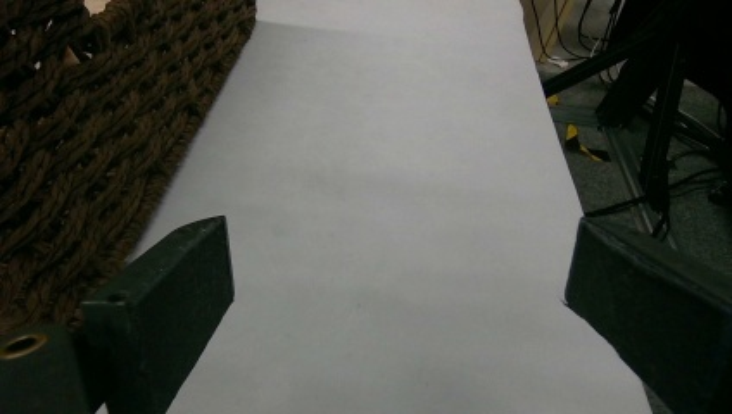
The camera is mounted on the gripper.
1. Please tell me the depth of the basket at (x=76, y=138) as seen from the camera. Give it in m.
~0.120 m.
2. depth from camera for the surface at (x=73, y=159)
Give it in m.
~0.119 m.
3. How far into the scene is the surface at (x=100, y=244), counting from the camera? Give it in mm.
~135 mm.
